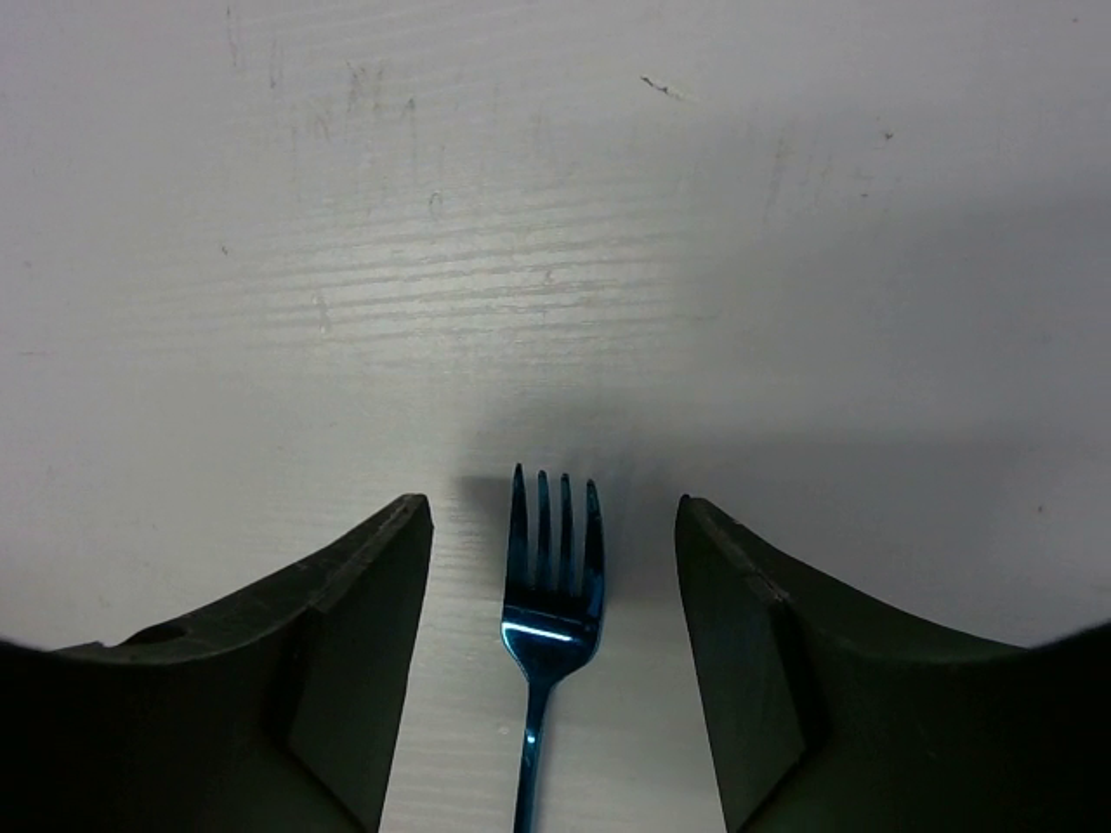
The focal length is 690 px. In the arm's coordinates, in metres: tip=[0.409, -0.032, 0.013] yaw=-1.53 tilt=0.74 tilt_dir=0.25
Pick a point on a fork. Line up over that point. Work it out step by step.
Fork: pixel (549, 616)
Where the gripper would land: (555, 500)
Error right in the picture ≈ -0.001 m
Error up in the picture ≈ -0.028 m
Picture right, in the arm's axes = (cos(yaw), sin(yaw)) = (cos(-1.53), sin(-1.53)) = (0.041, -0.999)
Picture up, in the arm's axes = (-sin(yaw), cos(yaw)) = (0.999, 0.041)
Move = error right × picture right + error up × picture up = -0.001 × (0.041, -0.999) + (-0.028) × (0.999, 0.041) = (-0.028, 0.000) m
New position = tip + move = (0.409, -0.032) + (-0.028, 0.000) = (0.381, -0.032) m
Length of the move = √((-0.028)² + 0.000²) = 0.028 m
Lined up before moving (within 0.02 m)? 0.028 ≥ 0.02, so no
